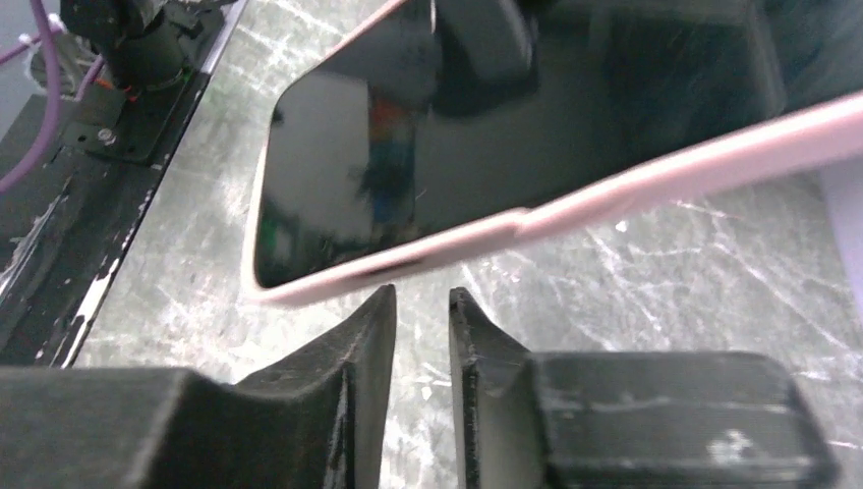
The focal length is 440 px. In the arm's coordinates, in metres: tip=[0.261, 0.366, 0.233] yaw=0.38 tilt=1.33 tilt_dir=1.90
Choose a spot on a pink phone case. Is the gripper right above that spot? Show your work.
Pink phone case: at (810, 138)
Going straight down, the gripper lands at: (422, 298)
Offset right in the picture ≈ 0.032 m
Offset up in the picture ≈ -0.013 m (measured in the arm's xy plane; from this camera angle, the point appears above the landing spot)
Picture right, in the arm's axes = (cos(yaw), sin(yaw)) = (cos(0.38), sin(0.38)) = (0.929, 0.371)
Picture up, in the arm's axes = (-sin(yaw), cos(yaw)) = (-0.371, 0.929)
Move = offset right · picture right + offset up · picture up = 0.032 · (0.929, 0.371) + (-0.013) · (-0.371, 0.929) = (0.035, 0.000) m
Target = tip + move = (0.261, 0.366) + (0.035, 0.000) = (0.296, 0.366) m
Distance to move = √(0.035² + 0.000²) = 0.035 m
Lined up (within 0.02 m)? 0.035 ≥ 0.02, so no
